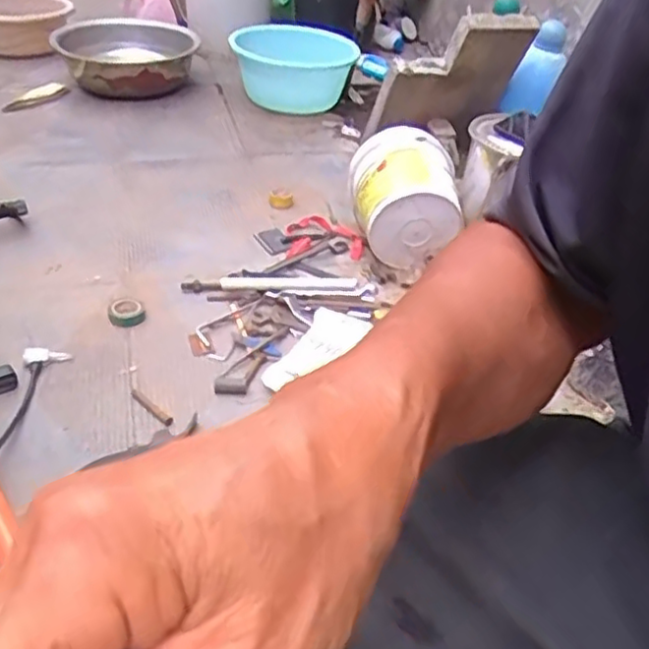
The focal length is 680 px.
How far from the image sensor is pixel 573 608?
1.006 ft

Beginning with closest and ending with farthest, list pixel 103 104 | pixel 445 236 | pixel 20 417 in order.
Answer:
pixel 20 417, pixel 445 236, pixel 103 104

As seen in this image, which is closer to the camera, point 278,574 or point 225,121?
point 278,574

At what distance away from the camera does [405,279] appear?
1.266 meters

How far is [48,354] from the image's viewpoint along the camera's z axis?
3.293 ft

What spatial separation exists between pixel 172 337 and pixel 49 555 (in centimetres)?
97.7

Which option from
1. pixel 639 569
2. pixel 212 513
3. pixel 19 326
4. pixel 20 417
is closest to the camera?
pixel 212 513

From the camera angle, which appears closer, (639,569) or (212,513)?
(212,513)

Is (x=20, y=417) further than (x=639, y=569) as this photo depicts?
Yes

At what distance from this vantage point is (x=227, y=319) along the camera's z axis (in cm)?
113.3

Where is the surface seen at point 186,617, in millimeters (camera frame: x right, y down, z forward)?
(-28, 59, 138)

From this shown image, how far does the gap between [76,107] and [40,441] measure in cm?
111.8

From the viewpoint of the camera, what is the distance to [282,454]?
0.509ft

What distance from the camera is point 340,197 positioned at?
1.458 meters

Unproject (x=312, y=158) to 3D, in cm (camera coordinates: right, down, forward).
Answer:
(-2.9, -39.3, 162.1)

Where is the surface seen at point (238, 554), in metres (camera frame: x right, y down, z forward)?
(-0.018, 0.047, 0.139)

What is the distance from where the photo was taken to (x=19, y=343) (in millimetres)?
1058

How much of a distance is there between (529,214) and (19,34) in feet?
5.972

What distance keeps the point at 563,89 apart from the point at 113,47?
167.2cm

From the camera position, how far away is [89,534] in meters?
0.132

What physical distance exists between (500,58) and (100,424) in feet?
3.463

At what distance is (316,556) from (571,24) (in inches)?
63.82

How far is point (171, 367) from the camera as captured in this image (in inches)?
40.61
